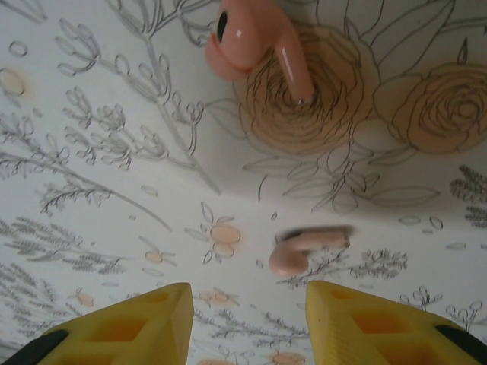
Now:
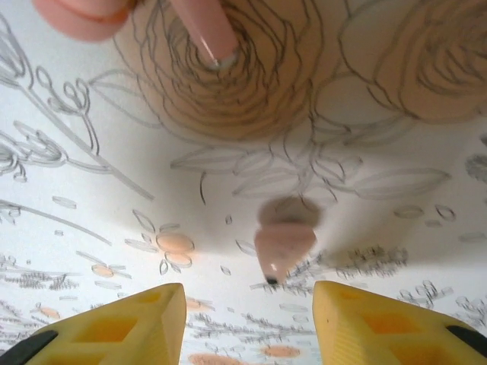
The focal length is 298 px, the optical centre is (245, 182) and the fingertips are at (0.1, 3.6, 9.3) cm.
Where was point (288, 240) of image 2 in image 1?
[316, 238]
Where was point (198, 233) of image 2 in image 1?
[247, 226]
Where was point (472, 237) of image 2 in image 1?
[456, 247]
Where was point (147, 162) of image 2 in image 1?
[226, 164]
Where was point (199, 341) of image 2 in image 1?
[214, 343]
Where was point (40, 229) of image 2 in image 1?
[118, 212]
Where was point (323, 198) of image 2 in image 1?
[348, 203]
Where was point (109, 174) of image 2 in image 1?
[194, 171]
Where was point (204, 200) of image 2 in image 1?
[259, 198]
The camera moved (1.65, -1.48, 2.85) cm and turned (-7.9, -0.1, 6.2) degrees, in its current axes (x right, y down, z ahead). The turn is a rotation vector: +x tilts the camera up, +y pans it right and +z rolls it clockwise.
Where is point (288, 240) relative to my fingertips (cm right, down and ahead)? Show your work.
Match in image 1: (316, 238)
Lens distortion: small
Without the rotation = (316, 238) rotated by (7.9, 0.1, -6.2) degrees = (319, 189)
Shift in y = 189 - 240 = -51 px
Pixels from centre = 189 - 182 = 7 px
Depth = (focal length · move down - pixels from centre · move ahead) / shift = (298 · (-1.48) - 7 · 2.85) / (-51) = (-441.04 - 19.95) / (-51) = -460.99 / (-51) = 9.0 cm
Right of the camera = (x - centre x) · depth / focal length = (288 - 245) · 9.0 / 298 = 1.3 cm
Down from the camera = (y - centre y) · depth / focal length = (240 - 182) · 9.0 / 298 = 1.8 cm
Offset = (right, down, depth) - fingertips = (1.3, 1.8, 9.0) - (0.1, 3.6, 9.3) = (1.2, -1.8, -0.3) cm
Would the fingertips close on that exact spot? maybe
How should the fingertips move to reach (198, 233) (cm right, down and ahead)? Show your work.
Match in image 1: (247, 226)
Lens distortion: small
Without the rotation = (247, 226) rotated by (7.9, 0.1, -6.2) degrees = (250, 184)
Shift in x = 250 - 198 = 52 px
Pixels from centre = 250 - 245 = 5 px
Depth = (focal length · move right - pixels from centre · move ahead) / shift = (298 · 1.65 - 5 · 2.85) / 52 = (491.7 - 14.25) / 52 = 477.45 / 52 = 9.2 cm
Right of the camera = (x - centre x) · depth / focal length = (198 - 245) · 9.2 / 298 = -1.5 cm
Down from the camera = (y - centre y) · depth / focal length = (233 - 182) · 9.2 / 298 = 1.6 cm
Offset = (right, down, depth) - fingertips = (-1.5, 1.6, 9.2) - (0.1, 3.6, 9.3) = (-1.6, -2.0, -0.1) cm
Would the fingertips close on that exact spot? no
